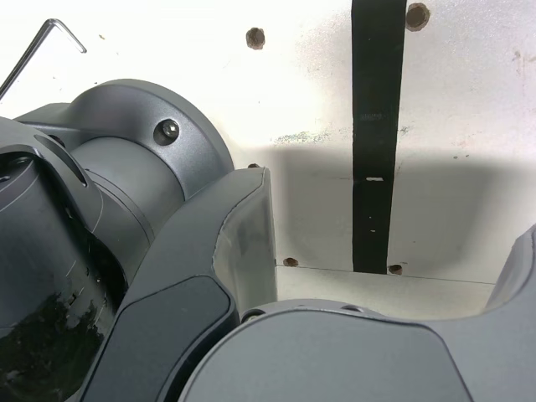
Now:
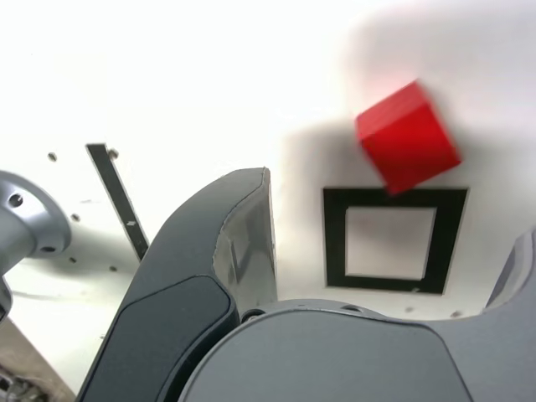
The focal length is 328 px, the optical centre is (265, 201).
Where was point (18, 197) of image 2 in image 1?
[169, 124]
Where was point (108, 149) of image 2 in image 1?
[409, 5]
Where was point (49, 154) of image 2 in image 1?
[251, 31]
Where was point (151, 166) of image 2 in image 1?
[504, 41]
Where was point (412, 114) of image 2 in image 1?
out of view
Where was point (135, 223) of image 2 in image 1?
[384, 178]
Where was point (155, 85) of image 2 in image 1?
out of view
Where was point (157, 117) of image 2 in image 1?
out of view
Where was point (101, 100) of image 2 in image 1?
out of view
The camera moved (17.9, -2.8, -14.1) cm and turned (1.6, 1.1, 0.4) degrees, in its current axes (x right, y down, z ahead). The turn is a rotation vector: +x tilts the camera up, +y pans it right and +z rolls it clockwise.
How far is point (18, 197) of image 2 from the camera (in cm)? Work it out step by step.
Match in image 1: (169, 124)
Lens distortion: small
Corrected for the turn = (169, 124) rotated by (-1.6, -1.1, -0.4) degrees = (162, 134)
Parallax in x = 162 - 18 = 144 px
Pixels from centre = 162 - 265 = -103 px
Depth = (focal length * move right - pixels from centre * move ahead) / parallax = (328 * 17.9 - (-103) * (-14.1)) / 144 = (5871.2 - 1452.3) / 144 = 4418.9 / 144 = 30.7 cm
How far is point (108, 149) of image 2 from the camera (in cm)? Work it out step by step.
Match in image 1: (409, 5)
Lens distortion: small
Corrected for the turn = (409, 5) rotated by (-1.6, -1.1, -0.4) degrees = (398, 18)
Parallax in x = 398 - 108 = 290 px
Pixels from centre = 398 - 265 = 133 px
Depth = (focal length * move right - pixels from centre * move ahead) / parallax = (328 * 17.9 - 133 * (-14.1)) / 290 = (5871.2 - (-1875.3)) / 290 = 7746.5 / 290 = 26.7 cm
